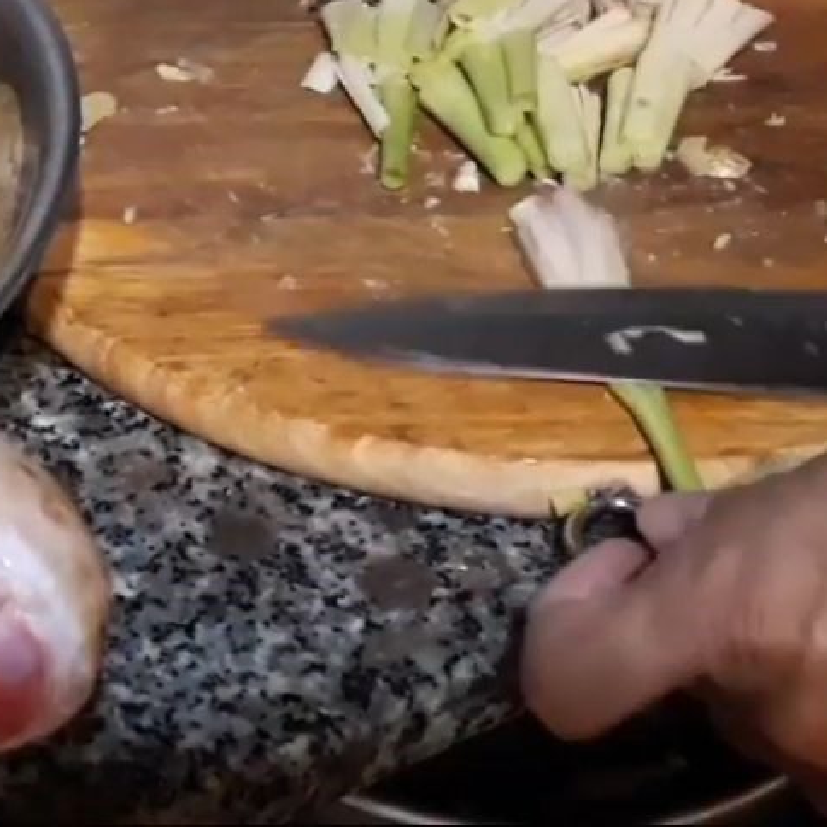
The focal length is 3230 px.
Set the gripper width for the chopped lemongrass piece at (598, 262): how wide is it? No need to be exact.
Answer: Around 2 cm
